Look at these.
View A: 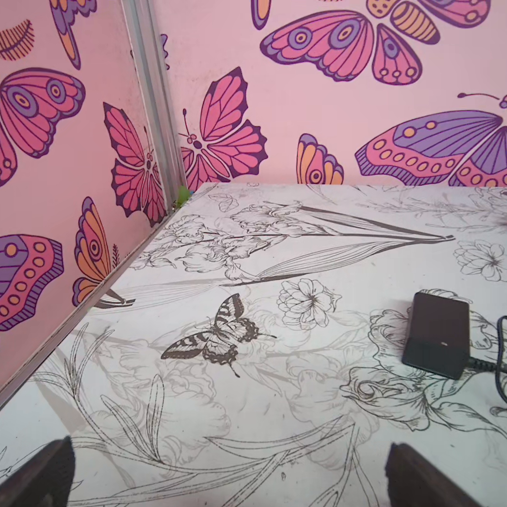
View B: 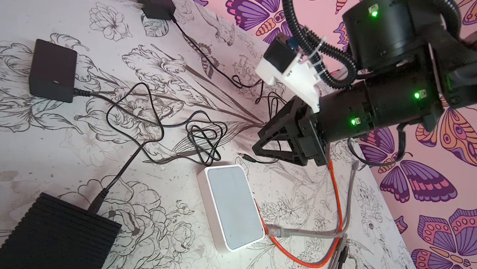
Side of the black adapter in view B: left.
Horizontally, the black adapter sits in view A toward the right.
